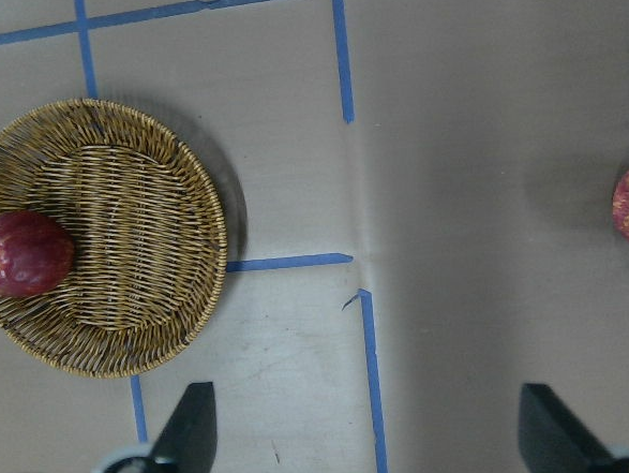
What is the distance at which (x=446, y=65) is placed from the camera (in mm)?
421

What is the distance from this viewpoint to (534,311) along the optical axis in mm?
440

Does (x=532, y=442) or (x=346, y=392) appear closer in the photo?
(x=532, y=442)

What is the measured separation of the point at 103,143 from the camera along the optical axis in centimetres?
46.7

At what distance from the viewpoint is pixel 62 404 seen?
0.519 m

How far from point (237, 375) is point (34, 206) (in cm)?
25.4

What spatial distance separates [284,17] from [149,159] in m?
0.175

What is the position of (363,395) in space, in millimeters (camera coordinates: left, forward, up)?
(-47, 473, -150)

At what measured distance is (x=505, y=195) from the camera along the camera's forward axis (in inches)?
16.91

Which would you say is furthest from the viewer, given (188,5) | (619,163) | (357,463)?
(357,463)

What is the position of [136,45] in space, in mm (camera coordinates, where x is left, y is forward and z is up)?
(162, 456, 174)

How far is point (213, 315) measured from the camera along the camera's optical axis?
1.581 feet

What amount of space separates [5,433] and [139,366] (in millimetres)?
207

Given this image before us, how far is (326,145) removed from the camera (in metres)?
0.445

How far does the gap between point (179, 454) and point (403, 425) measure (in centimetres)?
40.4

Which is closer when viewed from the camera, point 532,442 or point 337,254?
point 532,442

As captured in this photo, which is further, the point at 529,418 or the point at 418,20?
the point at 418,20

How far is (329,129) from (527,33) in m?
0.181

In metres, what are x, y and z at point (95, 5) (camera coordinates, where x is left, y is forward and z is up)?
(0.199, 0.455, 0.210)

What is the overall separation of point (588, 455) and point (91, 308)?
1.555ft

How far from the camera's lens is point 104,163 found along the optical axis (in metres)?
0.469

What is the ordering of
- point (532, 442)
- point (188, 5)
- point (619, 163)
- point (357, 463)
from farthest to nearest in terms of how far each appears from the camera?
point (357, 463)
point (188, 5)
point (619, 163)
point (532, 442)

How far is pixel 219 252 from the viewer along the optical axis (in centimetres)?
43.3
